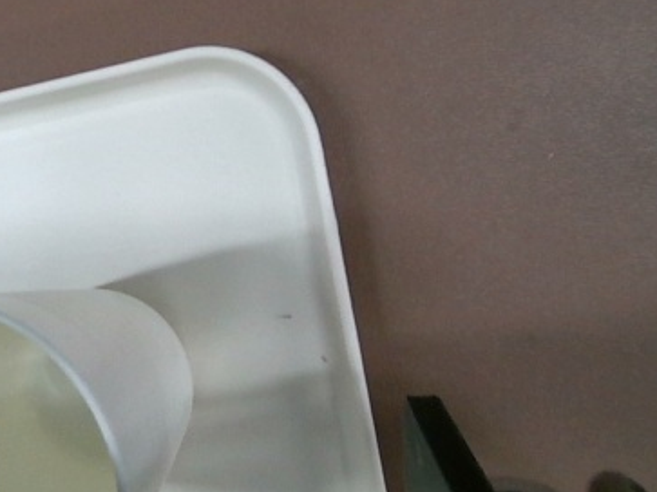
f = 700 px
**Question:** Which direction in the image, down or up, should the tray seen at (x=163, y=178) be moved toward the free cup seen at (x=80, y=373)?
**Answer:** down

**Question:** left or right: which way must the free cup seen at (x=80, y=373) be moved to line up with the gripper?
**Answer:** right

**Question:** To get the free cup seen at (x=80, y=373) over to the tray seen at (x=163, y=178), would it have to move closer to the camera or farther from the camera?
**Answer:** farther

